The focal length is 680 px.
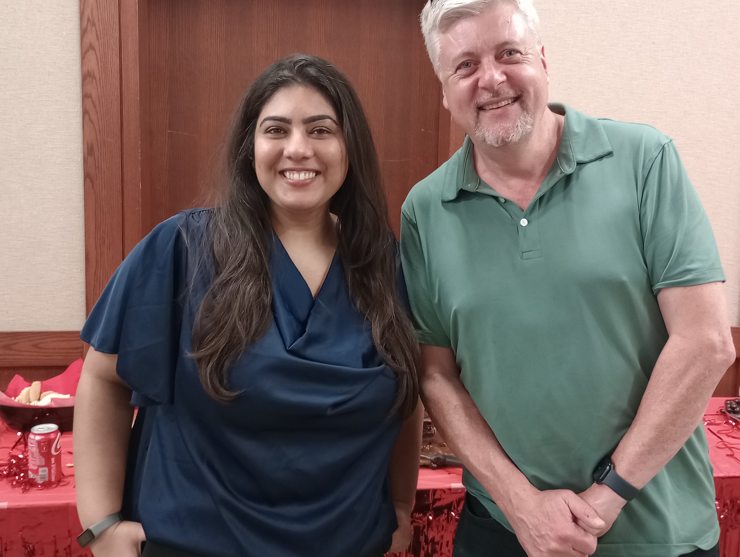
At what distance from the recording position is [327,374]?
106cm

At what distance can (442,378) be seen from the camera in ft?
4.06

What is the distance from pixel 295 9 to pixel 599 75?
1082 mm

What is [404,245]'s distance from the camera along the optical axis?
1278mm

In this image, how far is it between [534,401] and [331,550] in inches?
15.6

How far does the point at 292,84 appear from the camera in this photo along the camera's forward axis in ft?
3.72

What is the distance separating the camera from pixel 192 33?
92.7 inches

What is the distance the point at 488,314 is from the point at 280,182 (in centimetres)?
41

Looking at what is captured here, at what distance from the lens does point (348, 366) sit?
1089mm

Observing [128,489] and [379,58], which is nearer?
[128,489]

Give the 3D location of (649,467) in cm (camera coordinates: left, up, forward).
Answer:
(-44, -30, 107)

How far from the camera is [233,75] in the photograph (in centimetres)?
239

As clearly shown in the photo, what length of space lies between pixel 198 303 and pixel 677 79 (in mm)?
1934

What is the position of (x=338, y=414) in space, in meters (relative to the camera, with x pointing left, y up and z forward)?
(0.05, -0.21, 1.07)

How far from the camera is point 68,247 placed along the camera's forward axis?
2.26m

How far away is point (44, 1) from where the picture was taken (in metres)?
2.13

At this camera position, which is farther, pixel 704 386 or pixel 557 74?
pixel 557 74

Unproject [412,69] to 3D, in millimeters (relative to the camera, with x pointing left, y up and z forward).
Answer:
(-153, 751, 2416)

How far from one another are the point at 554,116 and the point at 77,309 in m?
1.74

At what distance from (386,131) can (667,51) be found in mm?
1020

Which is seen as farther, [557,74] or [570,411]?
[557,74]
